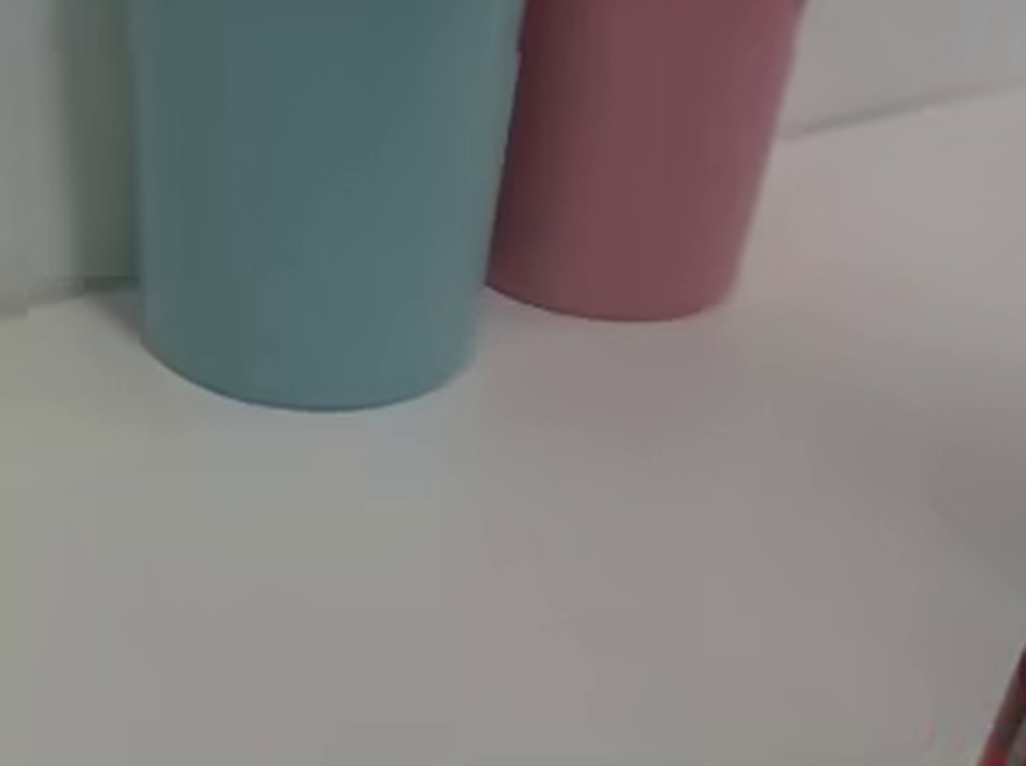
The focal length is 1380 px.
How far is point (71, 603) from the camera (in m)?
0.449
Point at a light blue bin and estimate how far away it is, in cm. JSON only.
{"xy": [323, 22], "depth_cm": 47.1}
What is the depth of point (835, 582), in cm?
49.1
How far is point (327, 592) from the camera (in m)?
0.465
